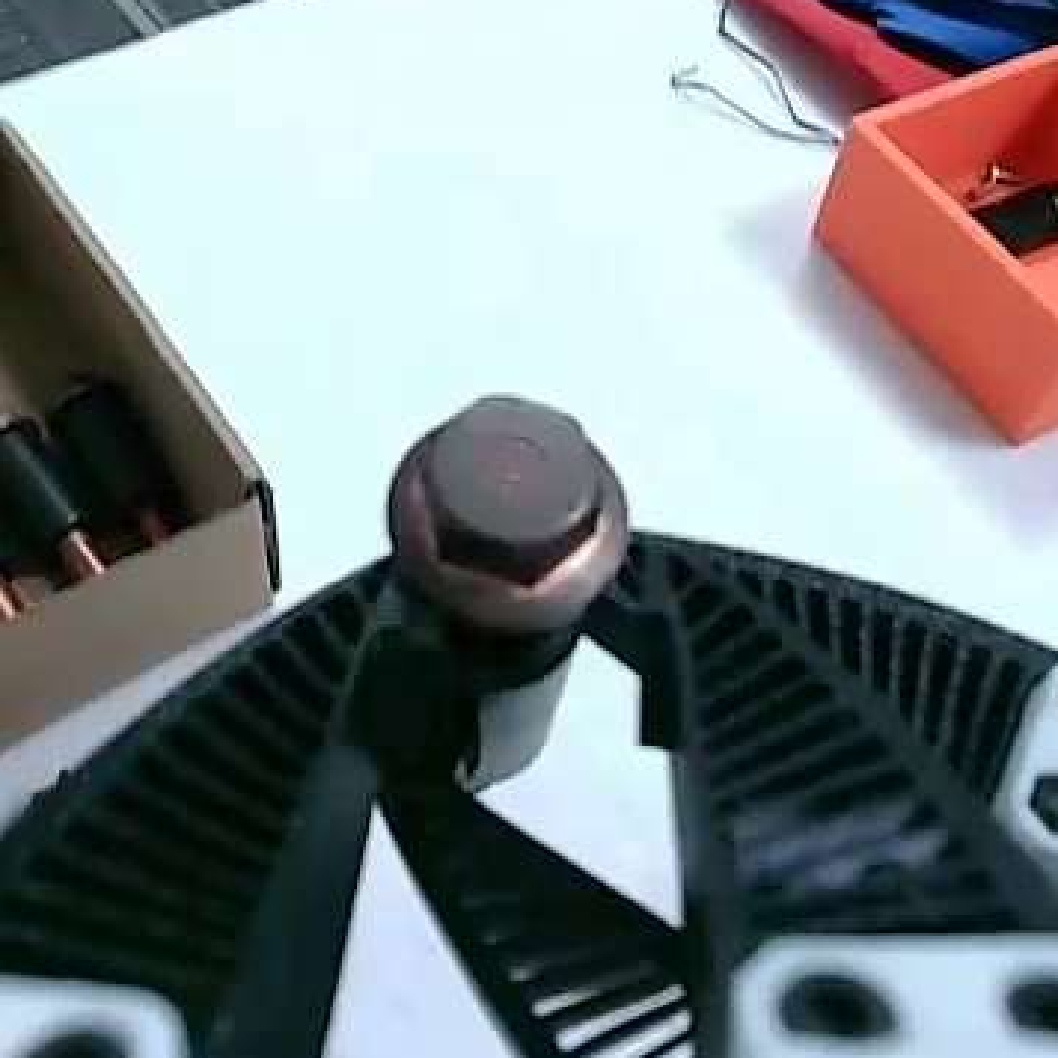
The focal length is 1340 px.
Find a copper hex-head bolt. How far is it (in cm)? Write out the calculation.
Position in the image: (509, 530)
Edges: (412, 452), (611, 581)
Span in pixels = √((611 − 412)² + (581 − 452)²) = 237 px
Physical span ≈ 2.3 cm
Distance from the camera = focal length × physical span / span in pixels = 1340 × 2.3 / 237 = 13.0 cm
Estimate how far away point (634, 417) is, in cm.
39.1
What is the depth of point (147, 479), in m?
0.35
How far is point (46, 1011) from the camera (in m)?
0.08
